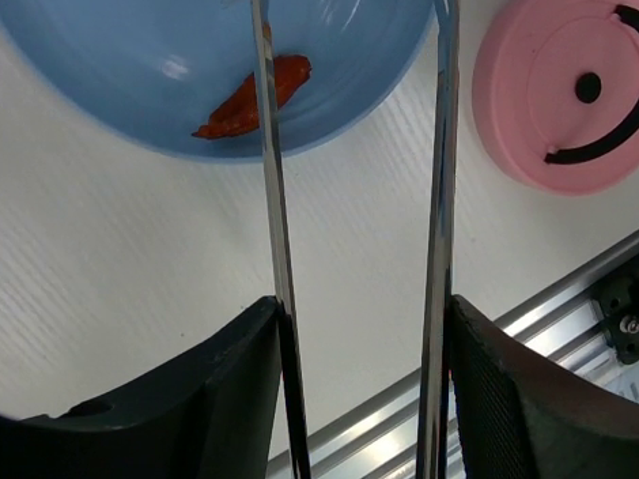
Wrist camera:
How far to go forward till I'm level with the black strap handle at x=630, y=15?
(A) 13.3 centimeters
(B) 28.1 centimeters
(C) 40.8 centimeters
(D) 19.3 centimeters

(D) 19.3 centimeters

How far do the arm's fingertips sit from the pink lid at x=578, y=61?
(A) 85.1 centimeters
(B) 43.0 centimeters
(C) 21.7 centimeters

(C) 21.7 centimeters

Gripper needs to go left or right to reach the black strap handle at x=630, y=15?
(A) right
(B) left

(A) right

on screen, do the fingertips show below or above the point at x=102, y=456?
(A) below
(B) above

(B) above

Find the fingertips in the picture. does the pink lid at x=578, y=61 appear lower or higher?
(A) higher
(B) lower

(A) higher

